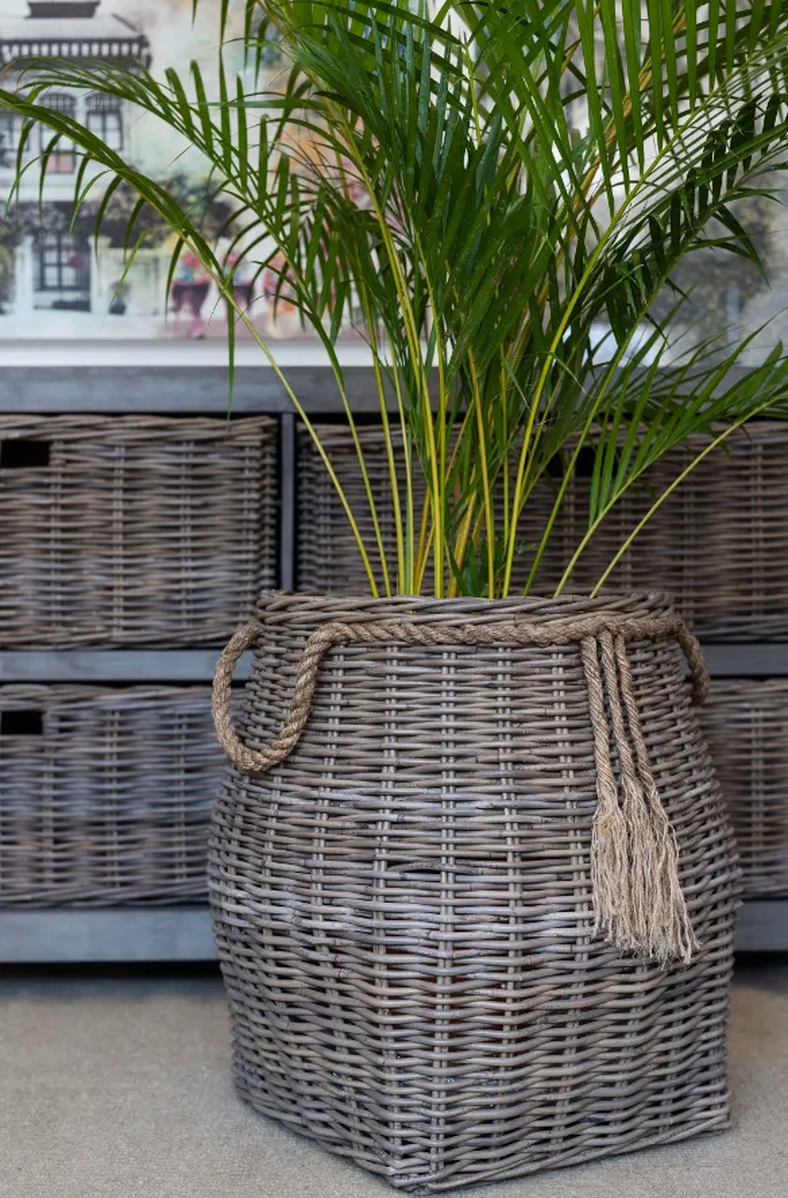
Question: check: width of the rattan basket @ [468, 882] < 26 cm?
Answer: no

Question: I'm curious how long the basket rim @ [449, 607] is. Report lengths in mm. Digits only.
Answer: 355

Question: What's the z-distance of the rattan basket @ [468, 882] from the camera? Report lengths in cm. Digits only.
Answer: 166

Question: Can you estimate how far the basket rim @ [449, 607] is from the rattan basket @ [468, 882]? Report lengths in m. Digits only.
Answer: 0.23

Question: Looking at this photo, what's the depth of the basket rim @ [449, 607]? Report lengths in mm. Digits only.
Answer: 1701

